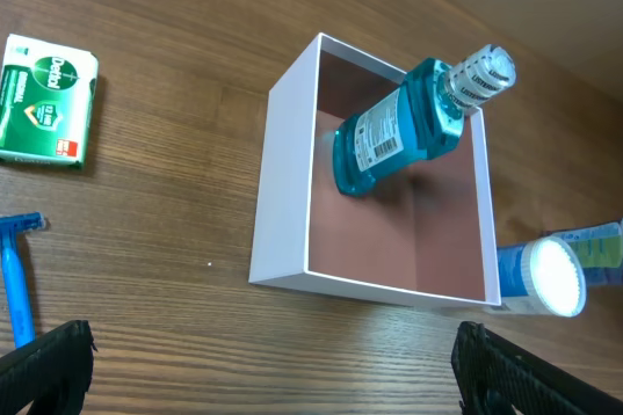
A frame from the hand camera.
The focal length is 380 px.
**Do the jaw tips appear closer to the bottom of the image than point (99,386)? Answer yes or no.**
no

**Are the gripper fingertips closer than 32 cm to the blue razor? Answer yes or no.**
yes

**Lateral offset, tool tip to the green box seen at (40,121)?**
left 15.5 cm

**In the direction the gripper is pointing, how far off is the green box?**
17.7 cm

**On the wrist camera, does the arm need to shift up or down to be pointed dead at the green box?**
up

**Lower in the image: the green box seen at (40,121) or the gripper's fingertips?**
the gripper's fingertips

